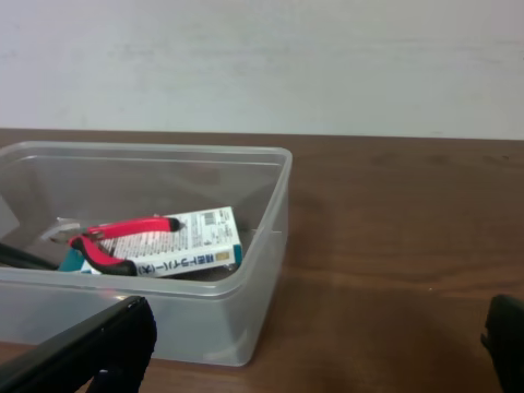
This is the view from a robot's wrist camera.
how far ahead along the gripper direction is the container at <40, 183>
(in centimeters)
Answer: ~29.0 cm
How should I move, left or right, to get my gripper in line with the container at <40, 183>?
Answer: Left
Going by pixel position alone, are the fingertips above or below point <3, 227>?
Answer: Below
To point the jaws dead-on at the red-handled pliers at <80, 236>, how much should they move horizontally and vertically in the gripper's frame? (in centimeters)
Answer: 20.7 cm to the left, 9.1 cm down
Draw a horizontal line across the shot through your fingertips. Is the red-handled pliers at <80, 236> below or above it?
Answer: Above
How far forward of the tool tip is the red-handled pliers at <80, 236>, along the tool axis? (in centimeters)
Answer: ~19.4 cm
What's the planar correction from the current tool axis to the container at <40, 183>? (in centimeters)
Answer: 30.9 cm to the left, 8.1 cm down
